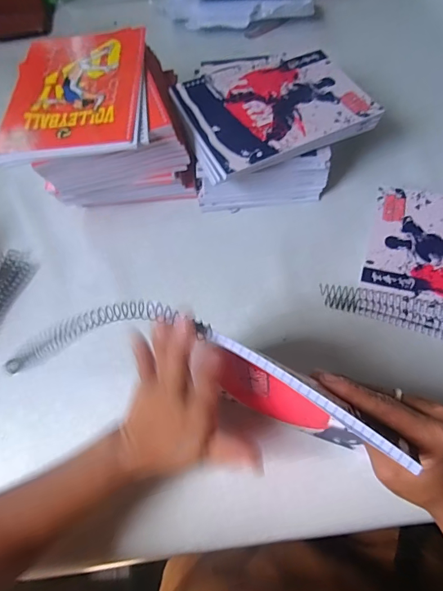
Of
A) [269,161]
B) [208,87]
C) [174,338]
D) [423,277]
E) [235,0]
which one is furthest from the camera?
[235,0]

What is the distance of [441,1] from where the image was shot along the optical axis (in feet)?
2.024

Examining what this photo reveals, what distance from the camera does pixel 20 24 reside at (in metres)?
0.789

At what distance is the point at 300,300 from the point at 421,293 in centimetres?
11.9

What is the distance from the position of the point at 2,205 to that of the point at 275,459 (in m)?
0.458

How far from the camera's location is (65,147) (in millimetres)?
433

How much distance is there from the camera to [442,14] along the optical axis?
608mm

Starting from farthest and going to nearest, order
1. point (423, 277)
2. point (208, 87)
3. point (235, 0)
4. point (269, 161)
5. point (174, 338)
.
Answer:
1. point (235, 0)
2. point (208, 87)
3. point (269, 161)
4. point (423, 277)
5. point (174, 338)

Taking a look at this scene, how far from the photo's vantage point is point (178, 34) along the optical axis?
69.4 centimetres

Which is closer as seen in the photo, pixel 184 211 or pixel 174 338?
pixel 174 338

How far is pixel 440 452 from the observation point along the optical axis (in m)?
0.246

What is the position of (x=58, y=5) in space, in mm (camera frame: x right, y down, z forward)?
(-299, -535, 808)

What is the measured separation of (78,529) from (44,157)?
34.4cm

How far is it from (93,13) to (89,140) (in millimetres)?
520

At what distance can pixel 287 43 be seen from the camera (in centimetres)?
66.9

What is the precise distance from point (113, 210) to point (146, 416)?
299 millimetres

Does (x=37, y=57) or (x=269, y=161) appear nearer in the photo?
(x=269, y=161)

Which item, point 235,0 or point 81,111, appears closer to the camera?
point 81,111

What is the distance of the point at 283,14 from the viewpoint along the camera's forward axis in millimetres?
662

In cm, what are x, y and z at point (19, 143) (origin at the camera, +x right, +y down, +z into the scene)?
(-20.3, -15.4, 44.1)

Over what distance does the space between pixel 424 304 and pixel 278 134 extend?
23.6 cm

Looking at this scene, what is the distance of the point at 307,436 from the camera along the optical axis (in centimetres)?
36.0

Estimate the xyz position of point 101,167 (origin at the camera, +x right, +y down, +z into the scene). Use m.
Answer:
(-0.125, -0.134, 0.450)
